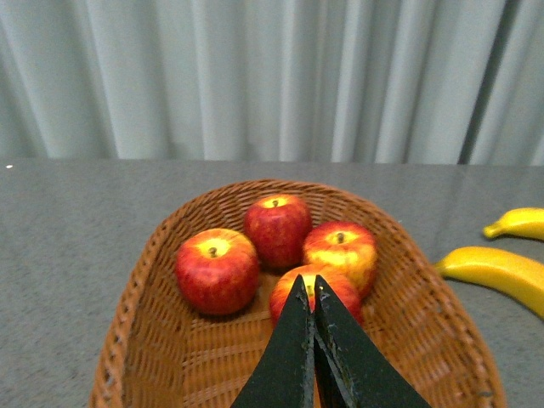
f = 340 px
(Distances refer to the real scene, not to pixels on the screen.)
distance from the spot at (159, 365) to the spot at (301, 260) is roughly 153mm
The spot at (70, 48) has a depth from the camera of 565mm.
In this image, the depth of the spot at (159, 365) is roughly 235mm.
